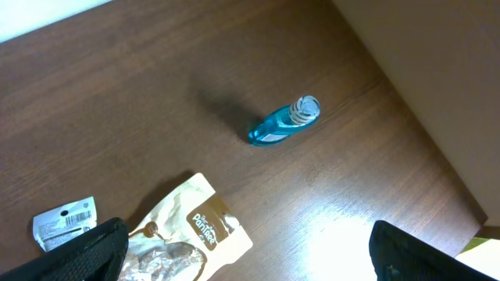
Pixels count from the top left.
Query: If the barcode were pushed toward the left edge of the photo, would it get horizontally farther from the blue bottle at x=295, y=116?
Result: yes
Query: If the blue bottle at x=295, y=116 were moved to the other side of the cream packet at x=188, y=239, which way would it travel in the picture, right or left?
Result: left
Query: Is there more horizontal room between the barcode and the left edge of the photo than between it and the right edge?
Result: no
